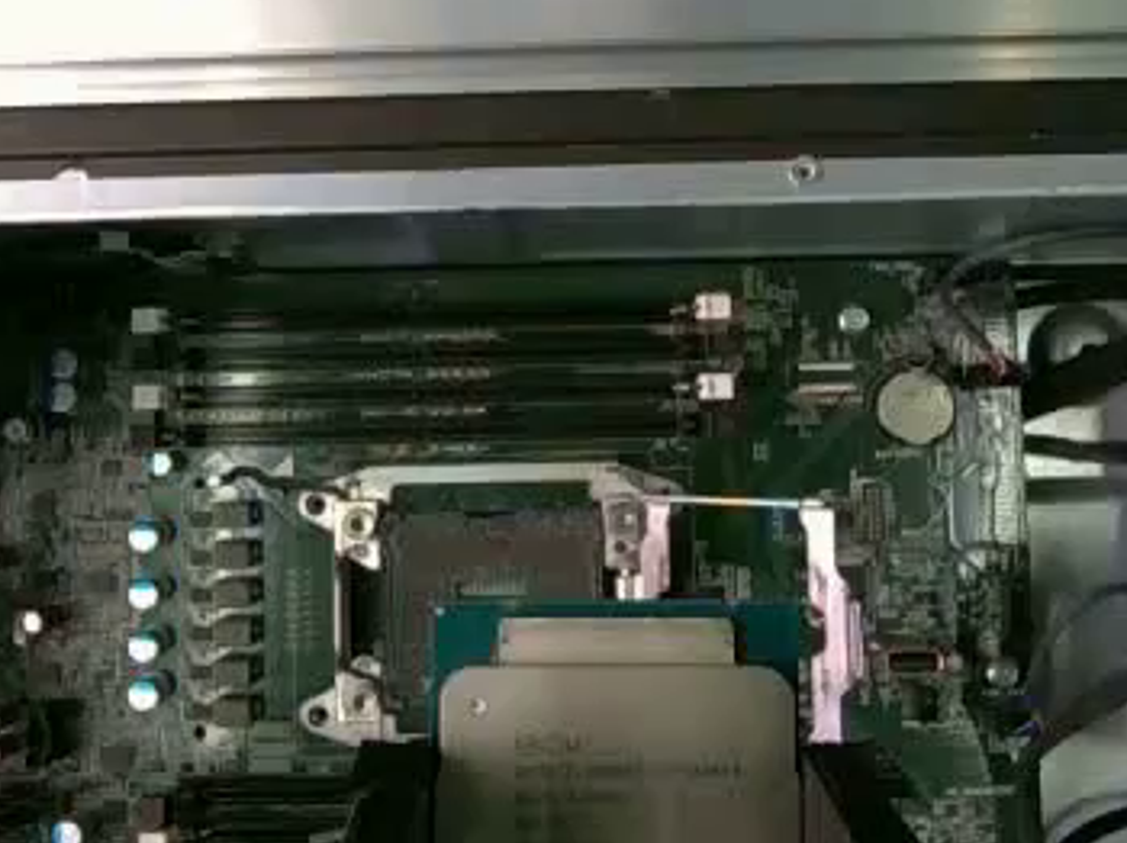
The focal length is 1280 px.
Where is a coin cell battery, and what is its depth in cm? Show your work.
Position in the image: (909, 403)
Opposite edges: (888, 379), (945, 436)
Apparent size = √((945 - 888)² + (436 - 379)²) = 81 px
True size ≈ 2.1 cm
Depth = focal length × true size / apparent size = 1280 × 2.1 / 81 = 33.2 cm
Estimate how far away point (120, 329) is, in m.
0.35
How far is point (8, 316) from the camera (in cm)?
34.7
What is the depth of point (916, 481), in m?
0.34
